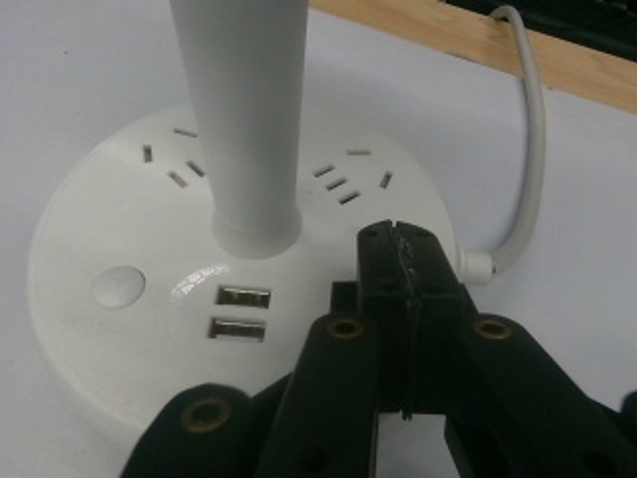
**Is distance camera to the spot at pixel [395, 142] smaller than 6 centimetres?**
No

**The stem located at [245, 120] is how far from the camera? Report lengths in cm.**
I'd estimate 8.4 centimetres.

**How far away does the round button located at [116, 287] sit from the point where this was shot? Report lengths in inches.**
The depth is 4.3 inches.

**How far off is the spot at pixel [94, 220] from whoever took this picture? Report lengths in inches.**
The depth is 4.8 inches.

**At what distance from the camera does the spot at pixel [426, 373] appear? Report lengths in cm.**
Approximately 7.7 centimetres.

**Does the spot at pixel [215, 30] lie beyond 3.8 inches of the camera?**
No

